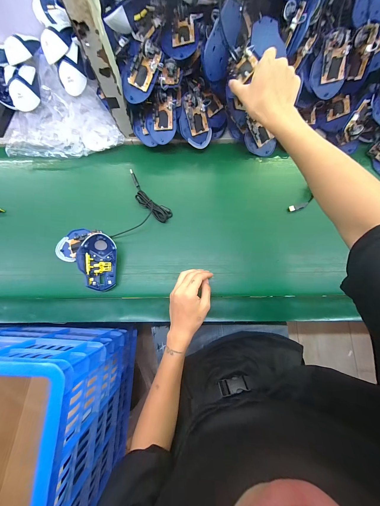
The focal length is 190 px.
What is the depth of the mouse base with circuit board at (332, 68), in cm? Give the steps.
Edge pixels: (338, 28), (322, 100)
Real size: about 15.8 cm
Size in the image = sqrt((338 - 322)^2 + (100 - 28)^2) = 74 px
Depth = focal length * real size / size in the image = 190 * 15.8 / 74 = 40.6 cm
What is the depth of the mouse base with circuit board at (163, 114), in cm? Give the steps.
Edge pixels: (159, 89), (159, 145)
Real size: about 13.0 cm
Size in the image = 145 - 89 = 56 px
Depth = focal length * real size / size in the image = 190 * 13.0 / 56 = 44.1 cm
